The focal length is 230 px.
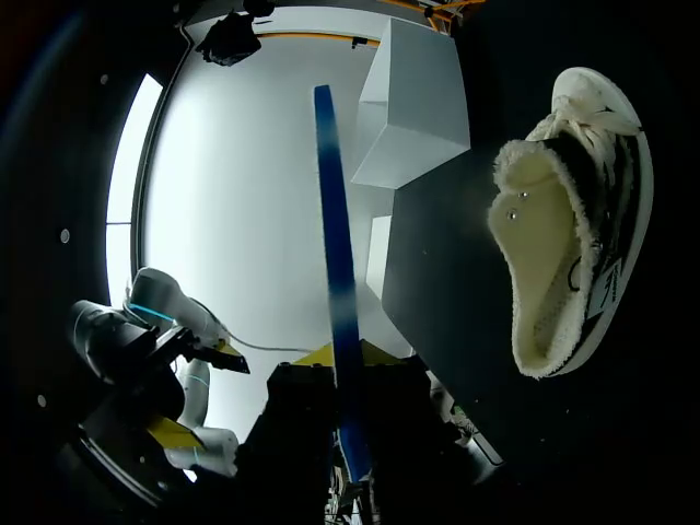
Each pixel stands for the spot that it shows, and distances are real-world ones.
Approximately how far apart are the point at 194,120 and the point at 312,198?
3.992 feet

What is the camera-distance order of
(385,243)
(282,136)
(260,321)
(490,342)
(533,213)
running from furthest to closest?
(260,321) > (282,136) > (385,243) > (490,342) > (533,213)

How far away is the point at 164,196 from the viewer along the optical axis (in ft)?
4.27

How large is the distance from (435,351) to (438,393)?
4.828ft

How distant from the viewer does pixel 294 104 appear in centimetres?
129.7

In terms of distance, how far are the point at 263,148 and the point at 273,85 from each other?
52.7 centimetres

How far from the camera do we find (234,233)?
4.623 ft

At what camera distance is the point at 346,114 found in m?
1.36

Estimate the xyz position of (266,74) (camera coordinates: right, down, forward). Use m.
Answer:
(-0.645, -1.401, 1.222)

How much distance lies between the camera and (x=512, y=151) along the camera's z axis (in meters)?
0.08

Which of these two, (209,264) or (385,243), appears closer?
(385,243)

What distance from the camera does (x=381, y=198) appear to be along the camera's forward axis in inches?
58.36

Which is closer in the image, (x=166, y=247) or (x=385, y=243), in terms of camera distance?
(x=385, y=243)

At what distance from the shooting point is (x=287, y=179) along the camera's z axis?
1.40 metres

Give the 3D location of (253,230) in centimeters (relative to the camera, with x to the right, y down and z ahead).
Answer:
(-65.4, -20.2, 142.3)

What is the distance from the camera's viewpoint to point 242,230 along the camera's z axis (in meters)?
1.41

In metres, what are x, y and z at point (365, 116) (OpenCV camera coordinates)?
(0.043, -0.443, 0.607)

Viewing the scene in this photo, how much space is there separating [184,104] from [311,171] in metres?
1.36

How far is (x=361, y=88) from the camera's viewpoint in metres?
1.32

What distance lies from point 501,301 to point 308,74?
1.80 m

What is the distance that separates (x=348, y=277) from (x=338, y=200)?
0.090 ft

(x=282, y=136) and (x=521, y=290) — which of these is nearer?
(x=521, y=290)

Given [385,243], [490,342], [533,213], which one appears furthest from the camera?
[385,243]
